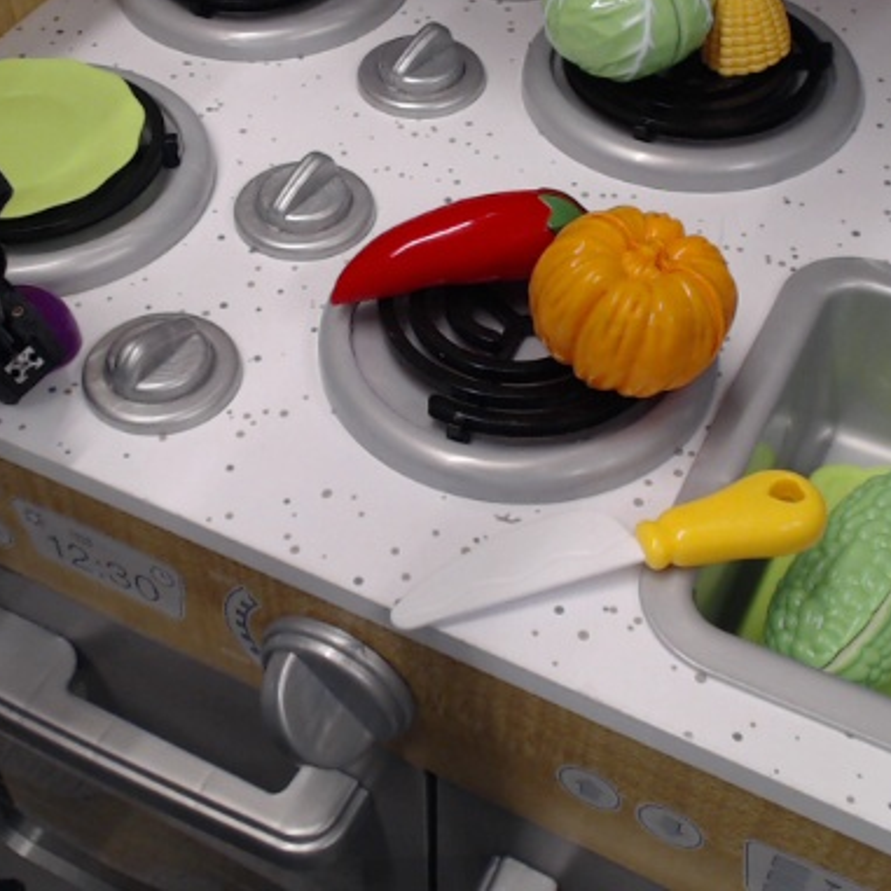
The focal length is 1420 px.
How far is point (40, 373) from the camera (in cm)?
47.5
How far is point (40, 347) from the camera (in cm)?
45.8
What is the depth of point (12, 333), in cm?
44.4
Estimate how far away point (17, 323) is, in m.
0.44
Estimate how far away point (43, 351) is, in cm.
46.2
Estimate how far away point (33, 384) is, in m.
0.48
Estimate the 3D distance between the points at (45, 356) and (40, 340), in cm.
1.6
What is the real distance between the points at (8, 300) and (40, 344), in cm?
2.6
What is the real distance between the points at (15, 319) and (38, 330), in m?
0.01
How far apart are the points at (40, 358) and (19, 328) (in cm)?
2.9
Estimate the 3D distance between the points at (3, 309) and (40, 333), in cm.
2.0
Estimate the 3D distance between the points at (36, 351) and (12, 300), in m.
0.04
